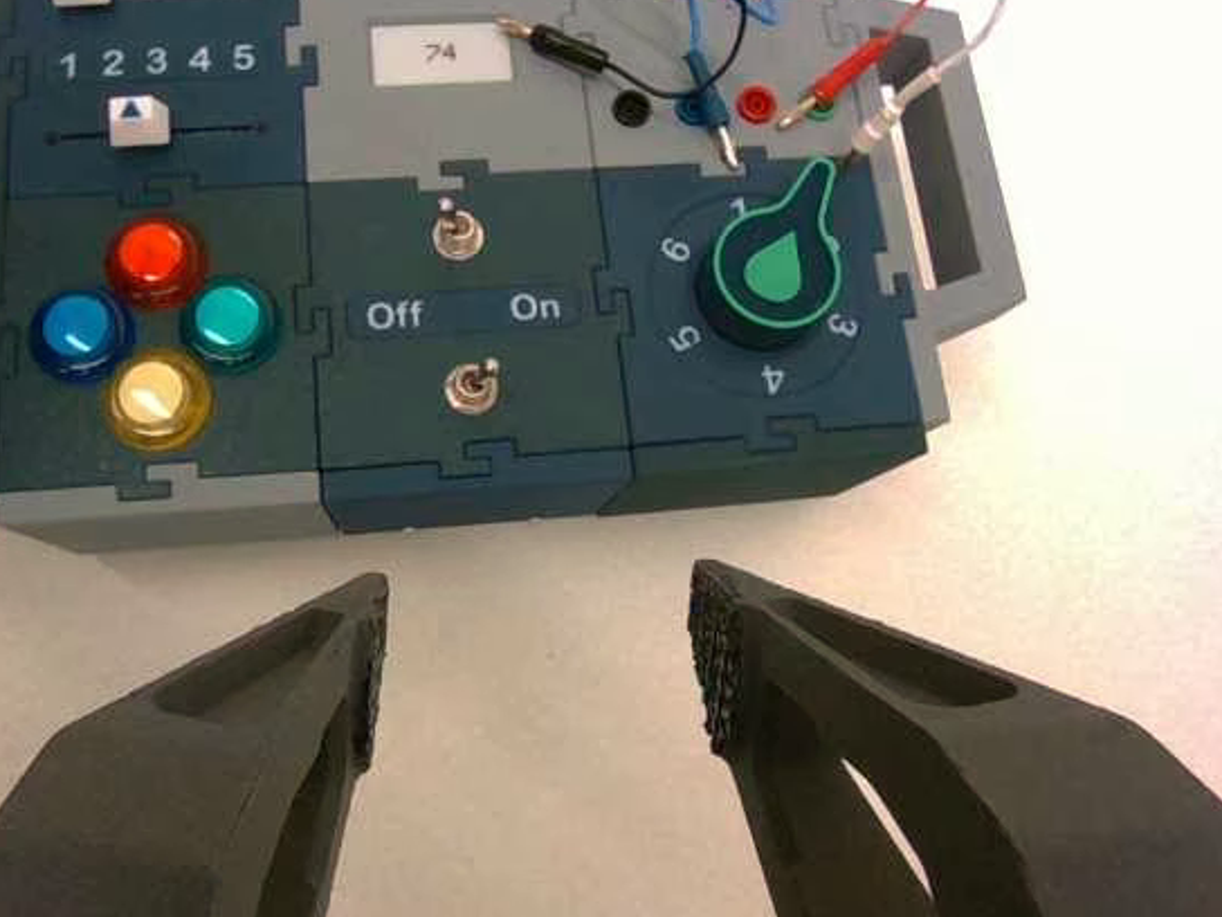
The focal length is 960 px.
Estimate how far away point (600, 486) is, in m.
0.309
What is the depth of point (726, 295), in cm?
29.9
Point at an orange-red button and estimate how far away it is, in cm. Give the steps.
Location: (158, 259)
Edge pixels: (108, 264), (205, 264)
Size in the image = 205 − 108 = 97 px
Actual size ≈ 3.0 cm
Depth = focal length × actual size ÷ size in the image = 960 × 3.0 ÷ 97 = 29.7 cm
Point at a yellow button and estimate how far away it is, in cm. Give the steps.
Location: (158, 389)
Edge pixels: (108, 400), (210, 400)
Size in the image = 210 − 108 = 102 px
Actual size ≈ 3.0 cm
Depth = focal length × actual size ÷ size in the image = 960 × 3.0 ÷ 102 = 28.2 cm
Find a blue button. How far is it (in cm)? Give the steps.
Location: (77, 331)
Edge pixels: (46, 369), (114, 301)
Size in the image = √((114 − 46)² + (369 − 301)²) = 96 px
Actual size ≈ 3.0 cm
Depth = focal length × actual size ÷ size in the image = 960 × 3.0 ÷ 96 = 30.0 cm
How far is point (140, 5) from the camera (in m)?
0.331
